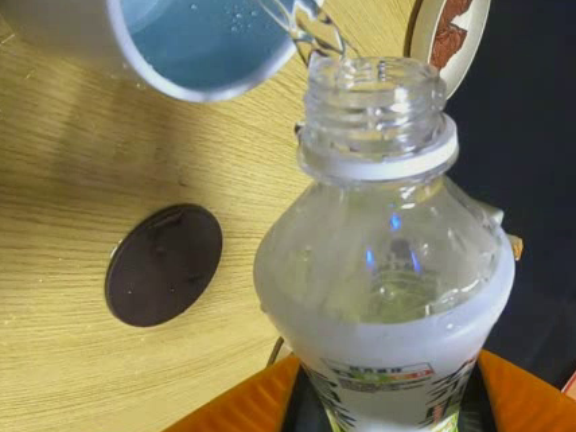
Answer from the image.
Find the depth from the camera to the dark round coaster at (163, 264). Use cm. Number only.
30.0
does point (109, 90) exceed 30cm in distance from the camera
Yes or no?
No.
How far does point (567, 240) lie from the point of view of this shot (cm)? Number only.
54.4
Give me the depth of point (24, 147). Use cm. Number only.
17.5
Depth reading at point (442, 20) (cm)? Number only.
40.9
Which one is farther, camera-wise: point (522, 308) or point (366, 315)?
point (522, 308)
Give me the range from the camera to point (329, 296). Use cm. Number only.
8.8
